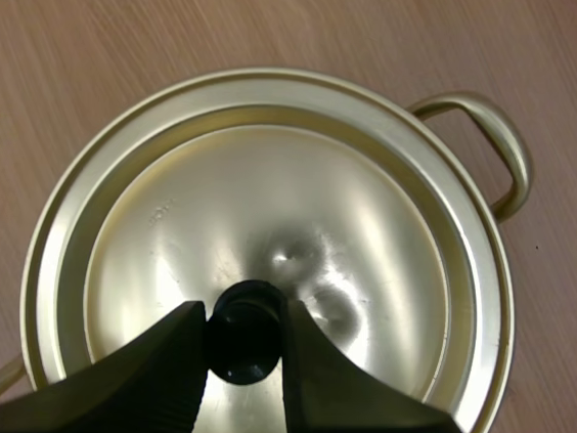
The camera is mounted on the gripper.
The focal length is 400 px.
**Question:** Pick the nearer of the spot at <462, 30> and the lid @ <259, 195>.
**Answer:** Looking at the spot at <462, 30> and the lid @ <259, 195>, the camera sits closer to the lid @ <259, 195>.

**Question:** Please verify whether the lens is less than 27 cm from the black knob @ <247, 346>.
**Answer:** Yes

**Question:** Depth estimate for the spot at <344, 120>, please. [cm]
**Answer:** From the lens, the spot at <344, 120> is about 14.9 cm away.

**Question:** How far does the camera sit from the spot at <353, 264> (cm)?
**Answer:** The estimated depth of the spot at <353, 264> from the camera is 15.6 cm.

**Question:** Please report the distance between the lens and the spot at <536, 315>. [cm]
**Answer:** The estimated depth of the spot at <536, 315> from the camera is 22.3 cm.

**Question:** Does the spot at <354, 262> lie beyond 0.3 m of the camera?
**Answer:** No

